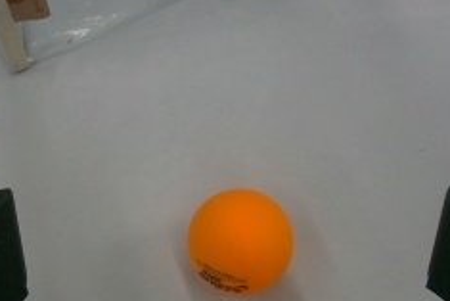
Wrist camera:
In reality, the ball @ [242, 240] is 37 millimeters wide.
